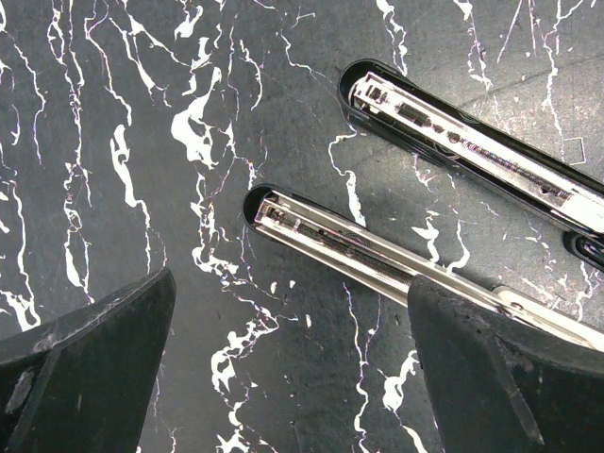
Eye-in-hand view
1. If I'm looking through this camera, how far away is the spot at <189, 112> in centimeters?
Roughly 24.6 centimetres
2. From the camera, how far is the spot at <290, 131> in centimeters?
Roughly 23.3 centimetres
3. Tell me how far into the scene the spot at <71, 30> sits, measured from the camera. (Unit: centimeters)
Roughly 25.9 centimetres
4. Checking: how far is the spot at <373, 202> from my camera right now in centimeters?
Roughly 22.6 centimetres
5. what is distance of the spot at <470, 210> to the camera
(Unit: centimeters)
Roughly 21.5 centimetres
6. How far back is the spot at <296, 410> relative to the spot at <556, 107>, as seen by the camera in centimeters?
Roughly 4.8 centimetres
